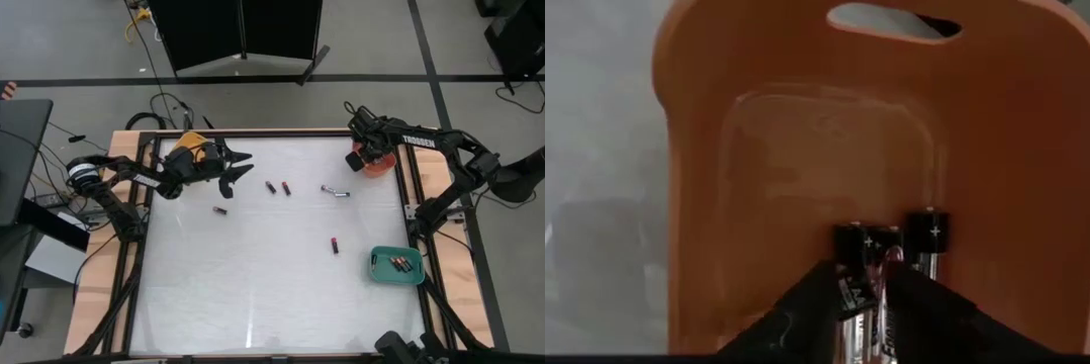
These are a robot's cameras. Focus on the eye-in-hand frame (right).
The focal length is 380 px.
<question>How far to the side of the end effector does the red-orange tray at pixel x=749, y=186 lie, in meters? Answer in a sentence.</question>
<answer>The side-to-side move that centers the gripper on the red-orange tray at pixel x=749, y=186 is 0.034 m left.</answer>
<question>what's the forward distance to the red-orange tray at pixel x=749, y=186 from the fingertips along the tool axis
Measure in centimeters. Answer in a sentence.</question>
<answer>The along-axis distance from the fingertips to the red-orange tray at pixel x=749, y=186 works out to 1.8 cm.</answer>
